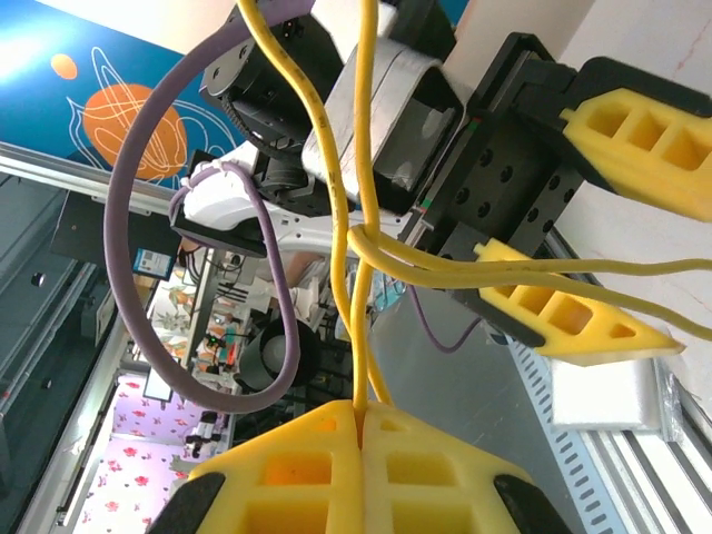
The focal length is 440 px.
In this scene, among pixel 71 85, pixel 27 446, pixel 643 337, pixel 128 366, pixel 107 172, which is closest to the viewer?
pixel 643 337

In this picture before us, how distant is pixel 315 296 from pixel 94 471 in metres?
3.25

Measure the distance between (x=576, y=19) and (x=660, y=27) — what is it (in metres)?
0.16

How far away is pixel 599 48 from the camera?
1.704 feet

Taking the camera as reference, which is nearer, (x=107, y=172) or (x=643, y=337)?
(x=643, y=337)

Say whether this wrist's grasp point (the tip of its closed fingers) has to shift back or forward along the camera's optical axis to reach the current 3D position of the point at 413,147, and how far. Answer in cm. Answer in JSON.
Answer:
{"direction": "forward", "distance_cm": 5.7}

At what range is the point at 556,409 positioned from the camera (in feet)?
1.36

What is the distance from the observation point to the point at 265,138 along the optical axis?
25.1 cm

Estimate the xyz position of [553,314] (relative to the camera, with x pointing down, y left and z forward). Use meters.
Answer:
(0.015, -0.065, 0.143)

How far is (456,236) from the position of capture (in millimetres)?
165

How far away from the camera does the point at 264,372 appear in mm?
756

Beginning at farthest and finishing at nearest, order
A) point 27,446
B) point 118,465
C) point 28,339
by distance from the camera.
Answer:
point 28,339, point 27,446, point 118,465

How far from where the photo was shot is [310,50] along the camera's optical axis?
0.602 ft

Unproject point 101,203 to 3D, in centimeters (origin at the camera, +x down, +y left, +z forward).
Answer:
(-12.7, 50.0, 86.1)

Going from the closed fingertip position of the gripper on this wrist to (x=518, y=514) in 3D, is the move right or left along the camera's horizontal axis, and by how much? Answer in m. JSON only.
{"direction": "right", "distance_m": 0.019}

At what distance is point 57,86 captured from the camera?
64.6 cm

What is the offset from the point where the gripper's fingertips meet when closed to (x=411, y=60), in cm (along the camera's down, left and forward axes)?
(-9.2, -1.5, 2.9)

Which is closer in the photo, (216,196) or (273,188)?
(273,188)

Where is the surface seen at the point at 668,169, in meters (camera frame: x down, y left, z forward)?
(-0.029, -0.092, 0.127)

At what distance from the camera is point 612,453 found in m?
0.38

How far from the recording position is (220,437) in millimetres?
3475

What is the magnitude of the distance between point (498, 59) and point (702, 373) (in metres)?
0.31

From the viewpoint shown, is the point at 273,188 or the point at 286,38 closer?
the point at 286,38

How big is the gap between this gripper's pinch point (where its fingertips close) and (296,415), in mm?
3736

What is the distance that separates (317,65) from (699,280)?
346mm

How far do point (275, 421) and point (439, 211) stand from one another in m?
3.67

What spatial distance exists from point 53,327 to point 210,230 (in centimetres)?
564.5
